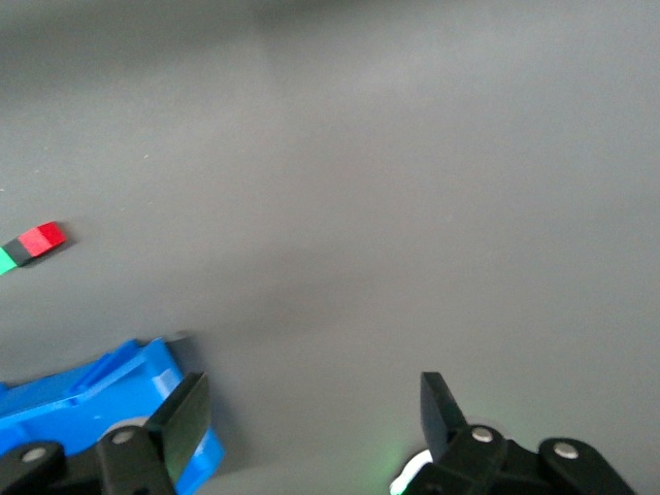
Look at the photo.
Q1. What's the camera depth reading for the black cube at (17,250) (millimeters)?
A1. 595 millimetres

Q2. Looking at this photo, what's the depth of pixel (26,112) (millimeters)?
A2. 564 millimetres

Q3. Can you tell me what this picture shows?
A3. A plain grey surface seen past black gripper fingers, with a blue plastic container at the lower left and a short row of coloured blocks at the left edge.

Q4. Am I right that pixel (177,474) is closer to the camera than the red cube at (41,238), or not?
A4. yes

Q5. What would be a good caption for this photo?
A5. A robot gripper hovers over a mostly empty grey surface.

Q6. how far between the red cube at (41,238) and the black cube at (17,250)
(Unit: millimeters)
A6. 44 millimetres

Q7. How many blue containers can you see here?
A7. Just one

